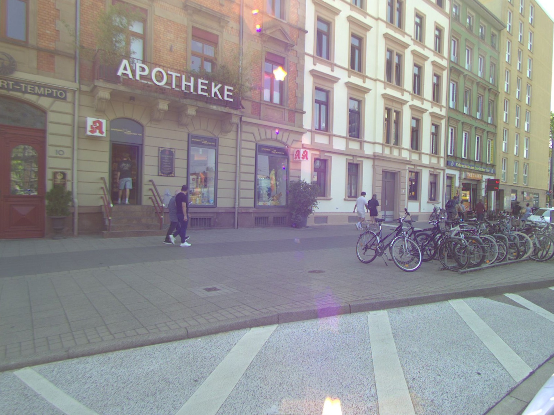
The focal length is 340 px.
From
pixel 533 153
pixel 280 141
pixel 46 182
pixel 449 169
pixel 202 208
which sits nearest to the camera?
pixel 46 182

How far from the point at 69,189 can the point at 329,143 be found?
1179 centimetres

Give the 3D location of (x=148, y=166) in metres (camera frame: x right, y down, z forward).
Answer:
(-4.56, -1.39, 12.35)

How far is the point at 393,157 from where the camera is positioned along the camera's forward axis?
20.6m

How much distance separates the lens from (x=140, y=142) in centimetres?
1232

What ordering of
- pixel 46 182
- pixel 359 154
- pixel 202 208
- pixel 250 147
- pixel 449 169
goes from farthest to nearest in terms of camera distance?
pixel 449 169, pixel 359 154, pixel 250 147, pixel 202 208, pixel 46 182

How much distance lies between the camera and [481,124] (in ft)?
92.1

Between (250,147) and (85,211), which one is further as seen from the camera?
(250,147)

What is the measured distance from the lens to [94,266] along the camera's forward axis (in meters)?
6.63

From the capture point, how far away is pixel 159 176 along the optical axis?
1259 cm

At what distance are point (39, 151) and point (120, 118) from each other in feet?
8.50

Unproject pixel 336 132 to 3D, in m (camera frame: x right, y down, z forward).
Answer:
(3.10, -3.77, 17.86)

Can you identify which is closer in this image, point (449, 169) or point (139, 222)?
point (139, 222)

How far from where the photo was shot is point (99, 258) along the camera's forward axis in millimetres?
7377

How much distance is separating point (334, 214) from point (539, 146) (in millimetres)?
32837

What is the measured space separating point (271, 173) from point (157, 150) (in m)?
5.41

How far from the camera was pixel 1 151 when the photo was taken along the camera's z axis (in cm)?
1016

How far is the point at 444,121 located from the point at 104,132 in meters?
22.8

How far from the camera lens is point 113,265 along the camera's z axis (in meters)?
6.78

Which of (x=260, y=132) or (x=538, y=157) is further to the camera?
(x=538, y=157)

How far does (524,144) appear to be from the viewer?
33.9m

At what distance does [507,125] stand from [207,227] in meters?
31.1

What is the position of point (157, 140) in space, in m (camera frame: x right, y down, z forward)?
(-4.29, -2.32, 12.52)
